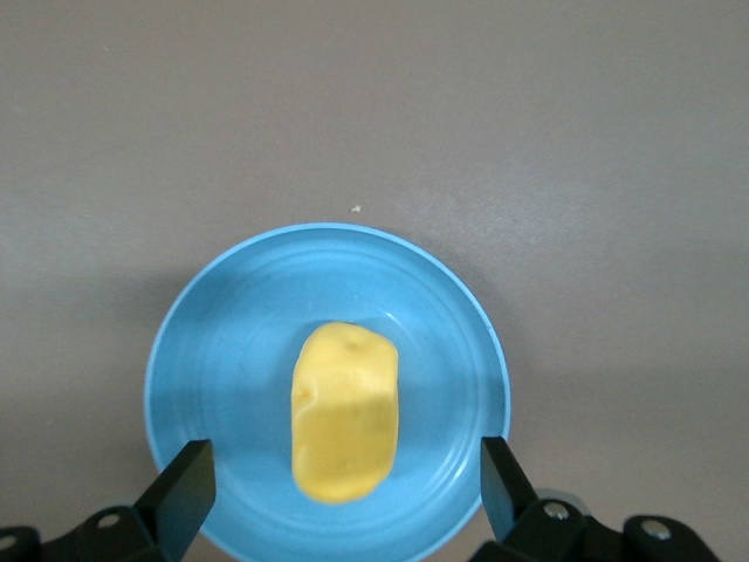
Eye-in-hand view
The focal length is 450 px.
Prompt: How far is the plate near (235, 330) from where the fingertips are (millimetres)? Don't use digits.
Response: one hundred twenty-one millimetres

